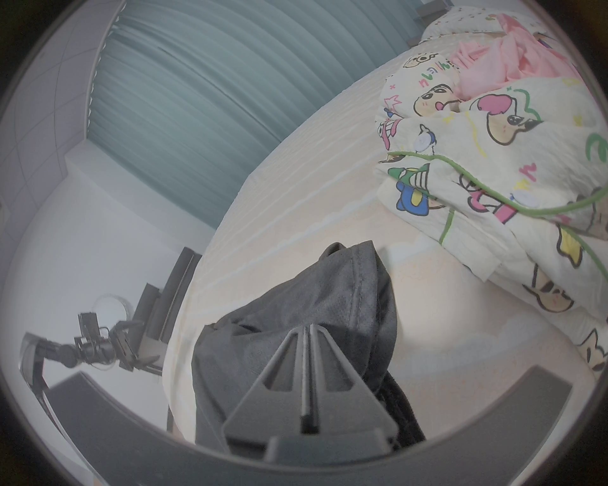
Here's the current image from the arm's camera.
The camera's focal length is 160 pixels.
<question>Measure point 281,250 to point 256,208, straight line. In metres, please. Leave out the unit.</question>
<answer>0.264</answer>
<question>Do you think point 421,335 or point 228,202 is closer to the camera?</question>
<answer>point 421,335</answer>
<question>I want to know how far point 317,186 is from the camera. In metres, please. Leave out the unit.</question>
<answer>0.260</answer>
<question>Does point 240,146 lie farther from the camera than point 281,250?</question>
<answer>Yes</answer>
<question>Judging from the image, how far is point 228,202 from point 317,186? In metres, please. Leave out the unit.</question>
<answer>1.903</answer>
<question>For the log: distance between point 270,152 and point 421,335? In metres, please. Leave out the unit.</question>
<answer>1.621</answer>
